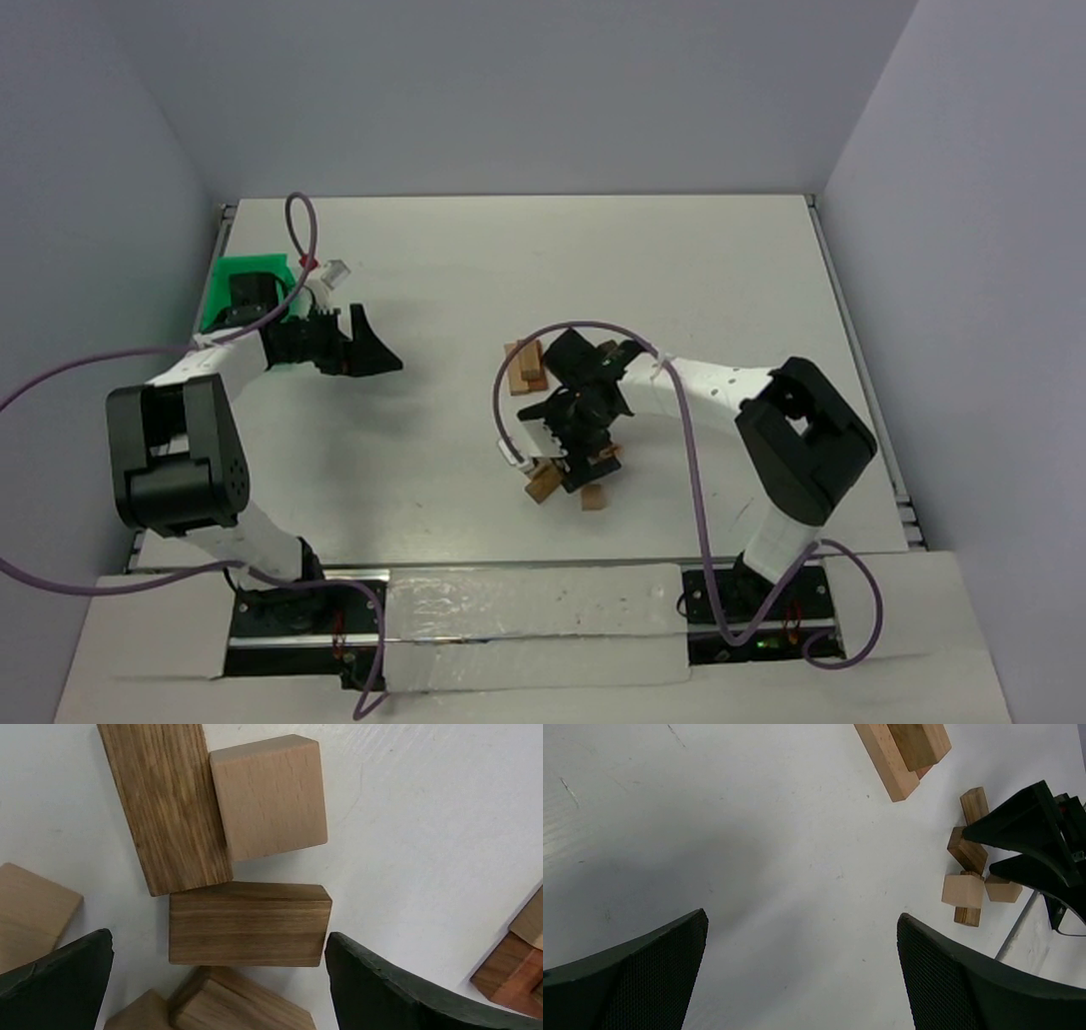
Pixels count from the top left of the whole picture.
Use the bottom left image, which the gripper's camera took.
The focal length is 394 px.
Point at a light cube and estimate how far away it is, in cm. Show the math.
Location: (269, 794)
Edge pixels: (220, 808), (322, 786)
Span in pixels = sqrt((322 - 220)^2 + (808 - 786)^2) = 104 px
Physical span ≈ 2.9 cm
Distance from the camera = focal length * physical span / span in pixels = 394 * 2.9 / 104 = 11.0 cm
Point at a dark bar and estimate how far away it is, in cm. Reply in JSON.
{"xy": [163, 794], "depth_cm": 12.2}
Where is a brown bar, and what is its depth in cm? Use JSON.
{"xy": [248, 926], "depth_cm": 14.5}
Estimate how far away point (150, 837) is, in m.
0.128
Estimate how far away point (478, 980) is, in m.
0.178
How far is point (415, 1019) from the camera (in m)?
0.076
